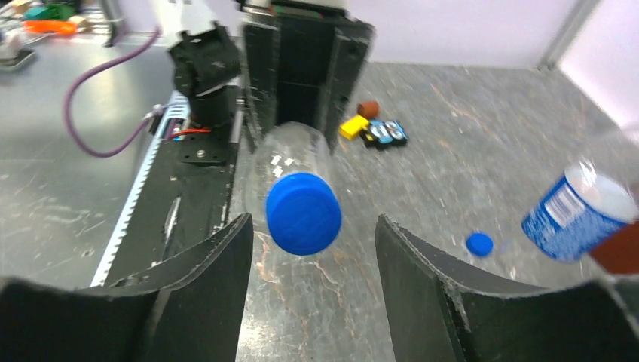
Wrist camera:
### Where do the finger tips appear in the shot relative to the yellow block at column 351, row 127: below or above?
below

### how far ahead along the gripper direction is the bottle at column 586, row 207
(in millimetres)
80 mm

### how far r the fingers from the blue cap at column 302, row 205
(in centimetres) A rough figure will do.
3 cm

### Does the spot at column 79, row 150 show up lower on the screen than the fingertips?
no

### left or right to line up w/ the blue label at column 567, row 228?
right

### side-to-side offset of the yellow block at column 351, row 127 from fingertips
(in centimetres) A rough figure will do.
6 cm right

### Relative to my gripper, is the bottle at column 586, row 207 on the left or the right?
right

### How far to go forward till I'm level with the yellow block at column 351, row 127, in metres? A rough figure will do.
0.32 m

